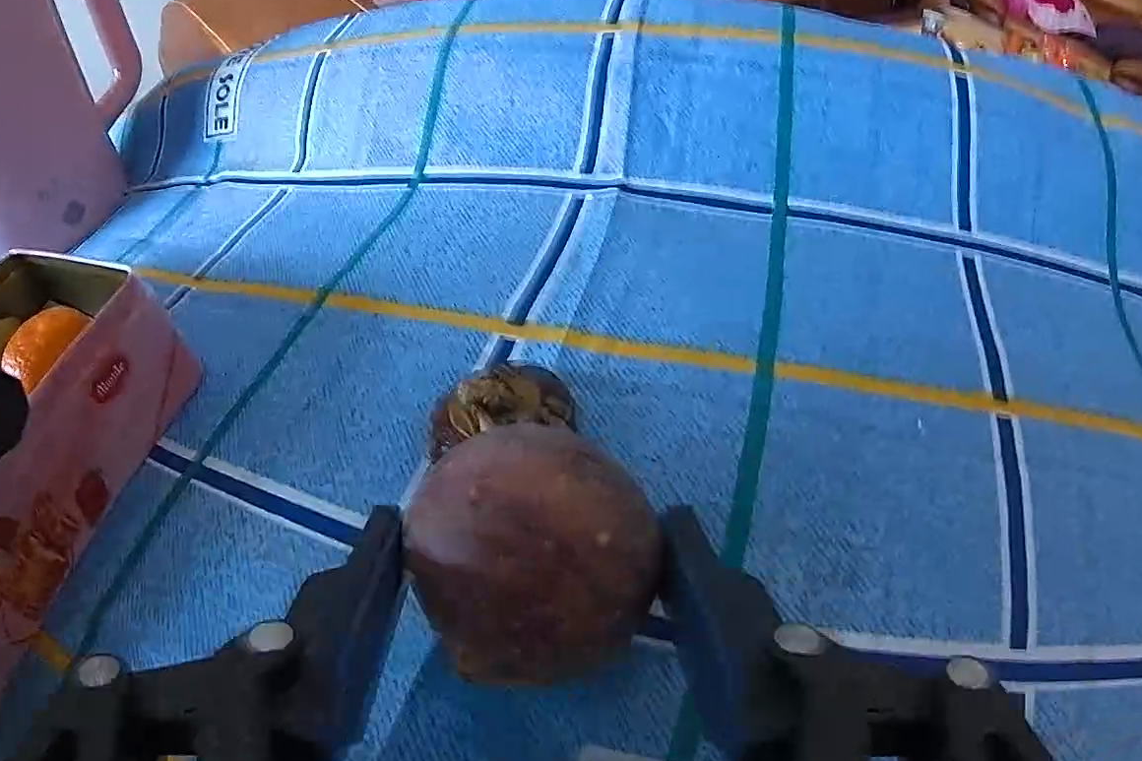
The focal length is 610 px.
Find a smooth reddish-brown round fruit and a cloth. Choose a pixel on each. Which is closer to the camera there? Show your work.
Smooth reddish-brown round fruit: at (534, 549), depth ≈ 9.3 cm
Cloth: at (966, 483), depth ≈ 12.6 cm
Comparison: 9.3 < 12.6
Answer: smooth reddish-brown round fruit
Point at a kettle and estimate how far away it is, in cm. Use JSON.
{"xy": [36, 150], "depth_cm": 26.4}
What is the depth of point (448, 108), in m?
0.256
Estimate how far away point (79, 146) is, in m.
0.294
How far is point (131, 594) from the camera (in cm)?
13.7
